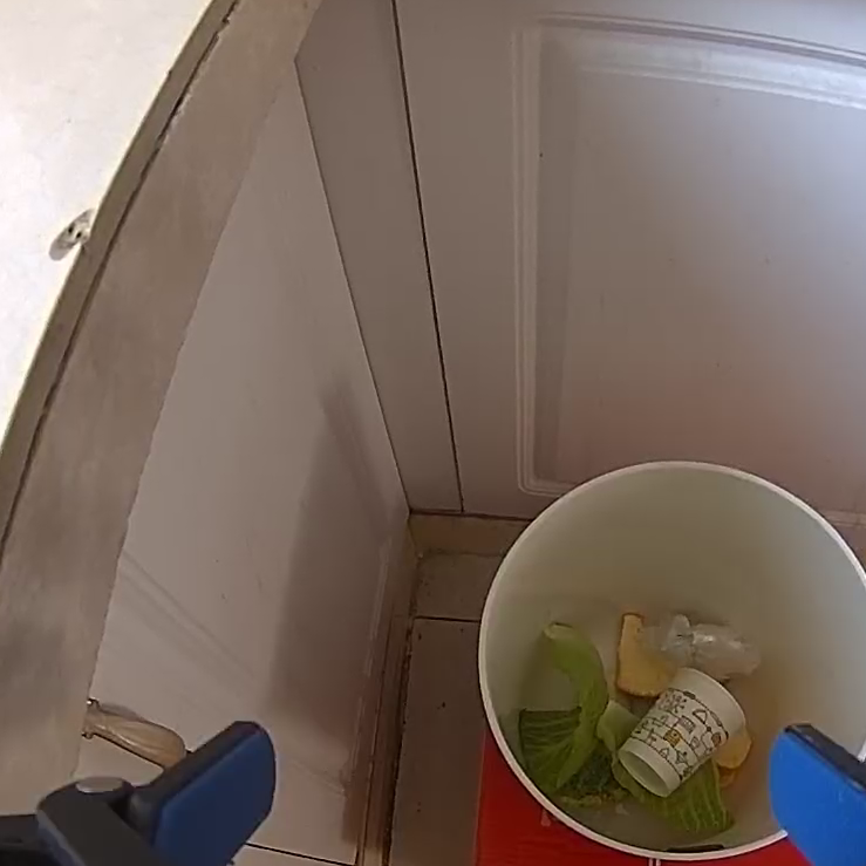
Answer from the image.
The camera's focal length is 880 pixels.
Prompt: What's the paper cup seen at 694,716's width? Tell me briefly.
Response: Something like 0.059 m.

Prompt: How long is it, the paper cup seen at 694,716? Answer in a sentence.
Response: My estimate is 0.097 m.

